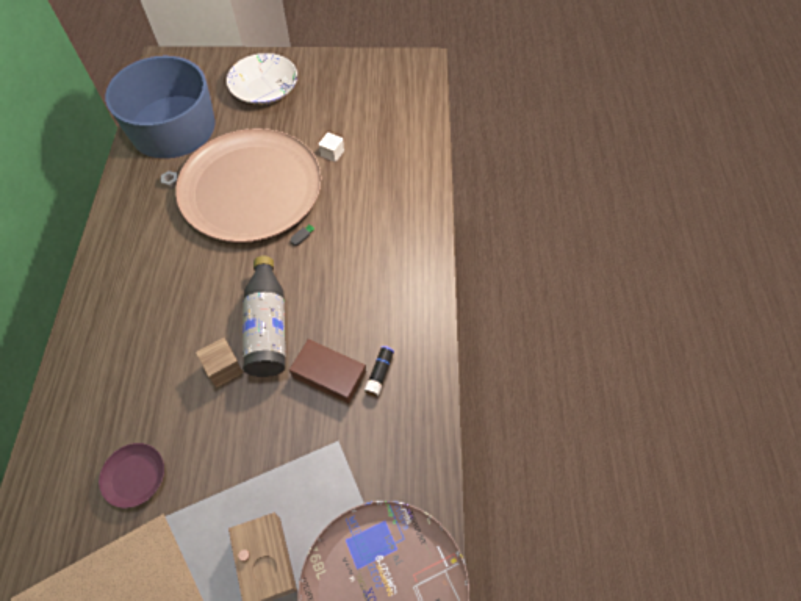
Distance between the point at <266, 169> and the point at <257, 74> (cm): 23.7
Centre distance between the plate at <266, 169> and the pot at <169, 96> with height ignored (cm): 21.8
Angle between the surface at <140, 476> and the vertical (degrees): 90
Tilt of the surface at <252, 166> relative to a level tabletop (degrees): 0
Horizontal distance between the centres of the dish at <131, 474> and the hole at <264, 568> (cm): 22.2
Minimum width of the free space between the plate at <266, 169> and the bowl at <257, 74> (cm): 5.4
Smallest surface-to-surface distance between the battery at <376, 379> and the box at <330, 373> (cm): 0.8
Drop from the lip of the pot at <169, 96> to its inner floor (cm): 8.1
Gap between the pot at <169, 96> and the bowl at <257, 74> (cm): 3.9
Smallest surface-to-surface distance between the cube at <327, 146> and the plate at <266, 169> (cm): 1.6
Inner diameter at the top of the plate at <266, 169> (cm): 23.8
